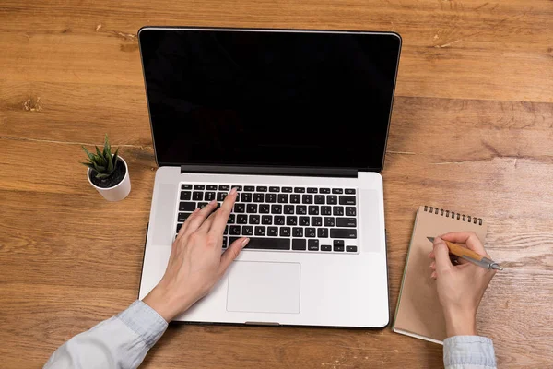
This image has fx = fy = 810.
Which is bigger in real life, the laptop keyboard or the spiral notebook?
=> the laptop keyboard
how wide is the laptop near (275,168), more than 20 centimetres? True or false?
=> true
